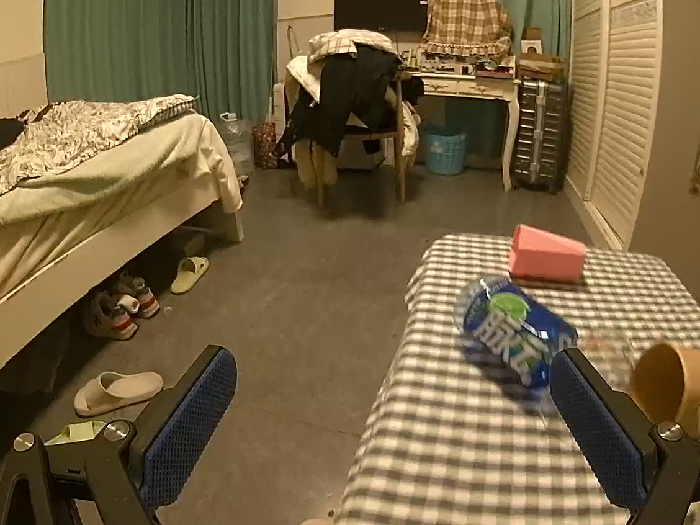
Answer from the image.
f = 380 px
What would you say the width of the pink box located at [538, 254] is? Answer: I'd say 5.9 centimeters.
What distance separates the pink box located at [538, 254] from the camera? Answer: Estimated at 44.3 centimeters.
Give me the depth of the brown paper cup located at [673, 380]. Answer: 23.2 centimeters from the camera.
